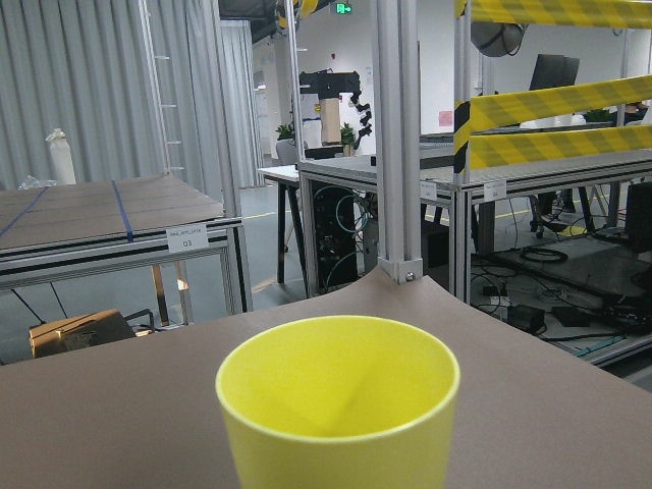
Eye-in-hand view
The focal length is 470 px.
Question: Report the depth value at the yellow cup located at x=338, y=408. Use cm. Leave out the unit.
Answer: 19.9

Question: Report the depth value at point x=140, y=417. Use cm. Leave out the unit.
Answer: 30.1

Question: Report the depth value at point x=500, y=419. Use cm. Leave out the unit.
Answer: 27.5

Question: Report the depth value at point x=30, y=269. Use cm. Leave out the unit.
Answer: 87.0

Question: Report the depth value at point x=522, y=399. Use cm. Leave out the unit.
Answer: 29.3

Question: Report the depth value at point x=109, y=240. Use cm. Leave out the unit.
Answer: 92.1

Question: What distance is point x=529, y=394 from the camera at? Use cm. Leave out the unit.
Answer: 29.7

